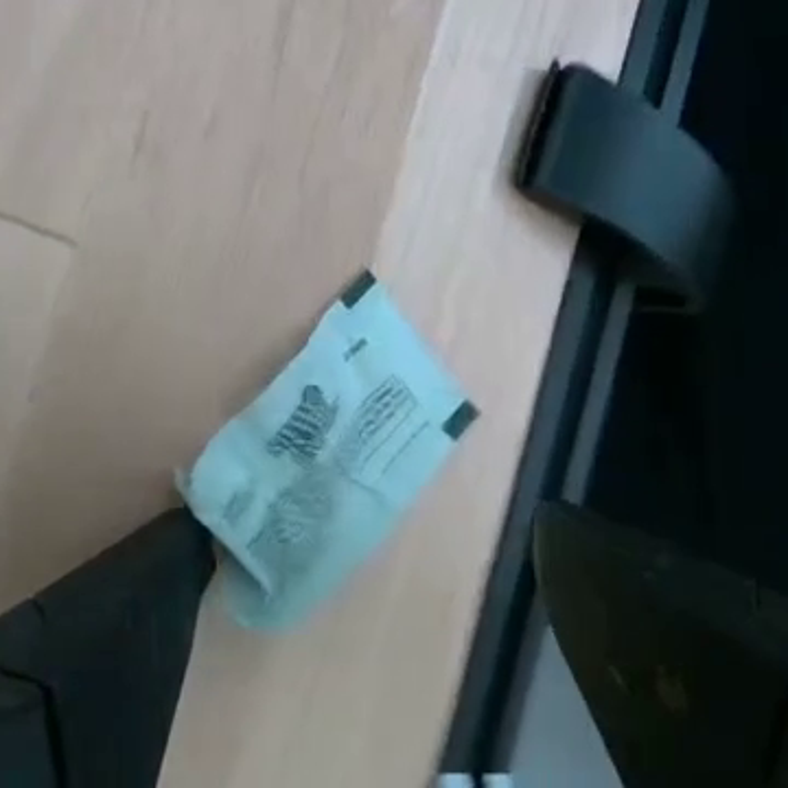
What's the depth to the black frame rail at (589, 329) in cm? Just the number.
11.4
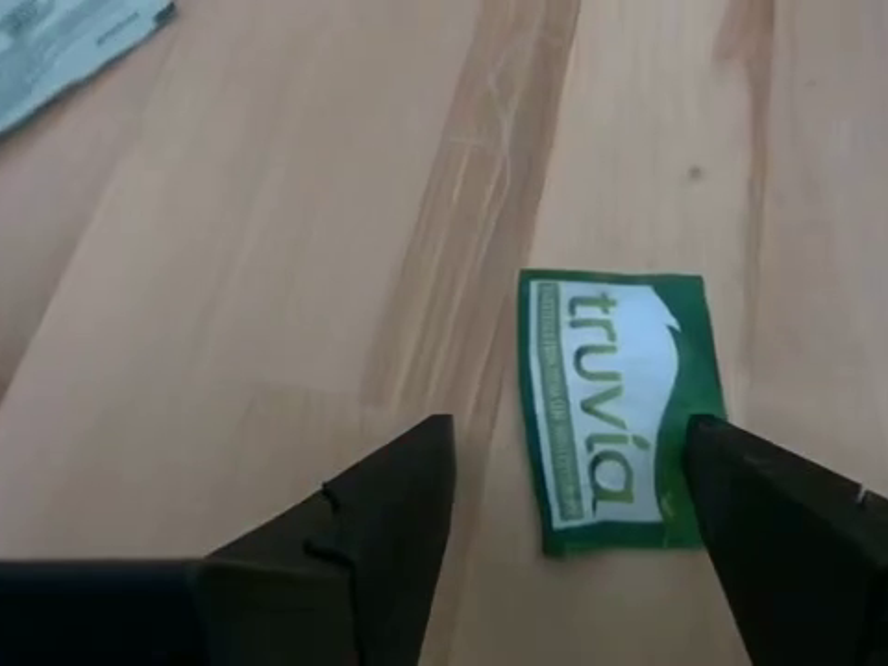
What's the depth to the Truvia sachet at (620, 415) in cm? Just the number.
10.3
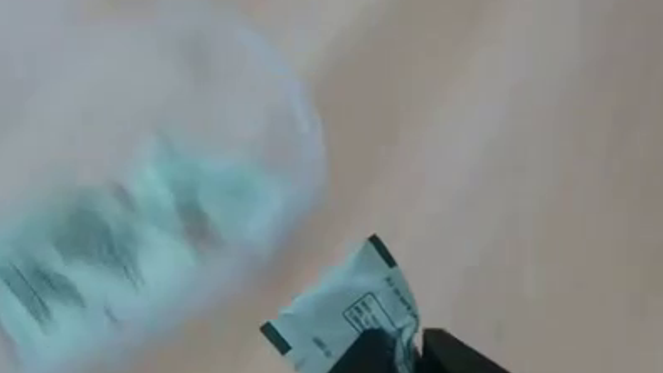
What's the depth to the bin at (61, 213) in cm? Just the number.
19.7
